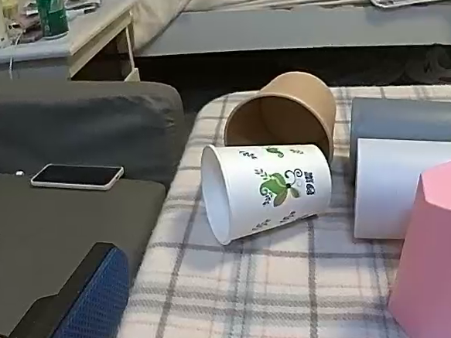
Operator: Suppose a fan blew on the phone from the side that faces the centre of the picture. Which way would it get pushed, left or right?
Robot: left
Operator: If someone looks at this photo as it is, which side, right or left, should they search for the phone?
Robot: left
